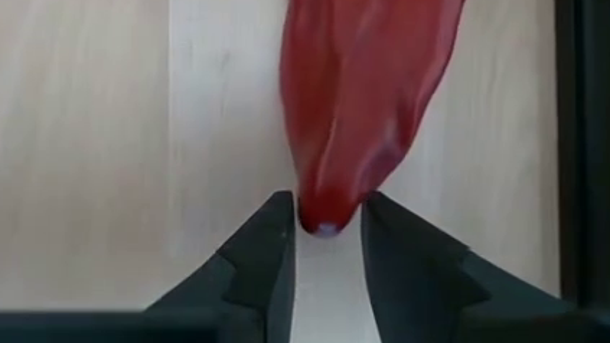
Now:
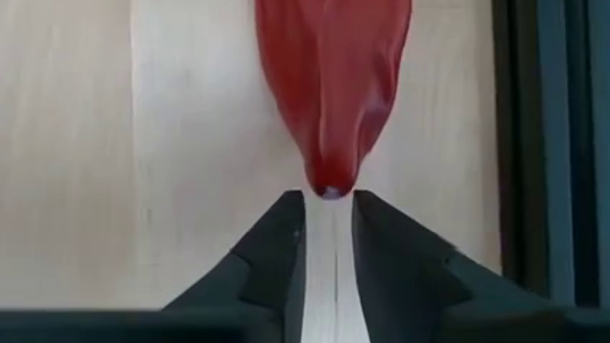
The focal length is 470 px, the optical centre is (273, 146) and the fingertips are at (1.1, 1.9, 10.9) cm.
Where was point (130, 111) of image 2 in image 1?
[166, 94]
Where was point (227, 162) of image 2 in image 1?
[266, 150]
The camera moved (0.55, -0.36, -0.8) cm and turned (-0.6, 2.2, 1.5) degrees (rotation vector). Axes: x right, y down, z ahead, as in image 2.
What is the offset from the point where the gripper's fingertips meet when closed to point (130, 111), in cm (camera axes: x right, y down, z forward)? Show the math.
Same point in image 1: (166, 94)
Lens distortion: small
Corrected for the turn = (166, 94) rotated by (0.6, -2.2, -1.5) degrees = (145, 92)
Shift in y = 92 - 111 = -19 px
Pixels from centre = 92 - 146 = -54 px
Depth = (focal length * move down - pixels from centre * move ahead) / shift = (470 * (-0.36) - (-54) * (-0.8)) / (-19) = (-169.2 - 43.2) / (-19) = -212.4 / (-19) = 11.2 cm
Right of the camera = (x - centre x) * depth / focal length = (130 - 273) * 11.2 / 470 = -3.4 cm
Down from the camera = (y - centre y) * depth / focal length = (111 - 146) * 11.2 / 470 = -0.8 cm
Offset = (right, down, depth) - fingertips = (-3.4, -0.8, 11.2) - (1.1, 1.9, 10.9) = (-4.5, -2.7, 0.3) cm
Would closing now pinch that exact spot? no
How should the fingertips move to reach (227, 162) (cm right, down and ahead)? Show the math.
Same point in image 1: (266, 150)
Lens distortion: small
Corrected for the turn = (266, 150) rotated by (0.6, -2.2, -1.5) degrees = (248, 145)
Shift in x = 248 - 227 = 21 px
Pixels from centre = 248 - 273 = -25 px
Depth = (focal length * move right - pixels from centre * move ahead) / shift = (470 * 0.55 - (-25) * (-0.8)) / 21 = (258.5 - 20) / 21 = 238.5 / 21 = 11.4 cm
Right of the camera = (x - centre x) * depth / focal length = (227 - 273) * 11.4 / 470 = -1.1 cm
Down from the camera = (y - centre y) * depth / focal length = (162 - 146) * 11.4 / 470 = 0.4 cm
Offset = (right, down, depth) - fingertips = (-1.1, 0.4, 11.4) - (1.1, 1.9, 10.9) = (-2.2, -1.5, 0.5) cm
Would closing now pinch that exact spot? maybe
